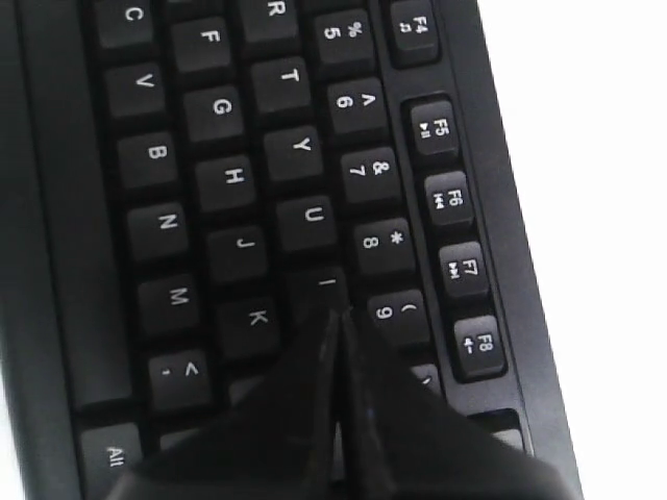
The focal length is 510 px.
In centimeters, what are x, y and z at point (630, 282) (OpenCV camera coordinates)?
(8.9, 1.6, 15.5)

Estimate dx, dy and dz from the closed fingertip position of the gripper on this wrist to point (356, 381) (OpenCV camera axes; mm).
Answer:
(2, -9, -37)

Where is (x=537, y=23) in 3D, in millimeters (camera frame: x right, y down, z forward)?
(63, -63, 159)

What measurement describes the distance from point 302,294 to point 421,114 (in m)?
0.056

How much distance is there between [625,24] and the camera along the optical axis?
0.524ft

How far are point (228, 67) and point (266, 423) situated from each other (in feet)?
0.323

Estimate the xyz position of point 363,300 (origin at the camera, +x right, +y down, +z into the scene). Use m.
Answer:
(0.008, 0.018, 0.132)

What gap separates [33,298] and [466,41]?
13.2 centimetres

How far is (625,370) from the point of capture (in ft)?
0.502

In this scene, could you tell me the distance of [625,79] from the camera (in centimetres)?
15.9

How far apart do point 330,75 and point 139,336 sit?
0.084 meters

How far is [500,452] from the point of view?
0.060 m

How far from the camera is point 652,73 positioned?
15.9cm

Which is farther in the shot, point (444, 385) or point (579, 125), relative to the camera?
point (579, 125)

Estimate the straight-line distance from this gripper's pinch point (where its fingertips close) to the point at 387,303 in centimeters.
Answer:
2.2

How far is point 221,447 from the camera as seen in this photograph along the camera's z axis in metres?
0.061

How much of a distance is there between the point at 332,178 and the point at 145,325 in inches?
2.38

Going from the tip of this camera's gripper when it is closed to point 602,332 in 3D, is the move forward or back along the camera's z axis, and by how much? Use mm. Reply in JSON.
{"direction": "forward", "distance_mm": 34}

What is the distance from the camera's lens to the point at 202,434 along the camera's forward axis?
0.213 ft

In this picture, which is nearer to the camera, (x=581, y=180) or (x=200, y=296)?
(x=200, y=296)

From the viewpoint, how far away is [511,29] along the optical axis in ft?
0.520

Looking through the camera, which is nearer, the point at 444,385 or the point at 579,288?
the point at 444,385

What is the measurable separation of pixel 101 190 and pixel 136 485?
0.322ft

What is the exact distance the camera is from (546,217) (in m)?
0.156

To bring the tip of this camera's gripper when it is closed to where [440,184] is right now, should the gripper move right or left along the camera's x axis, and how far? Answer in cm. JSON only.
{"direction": "right", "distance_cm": 2.6}
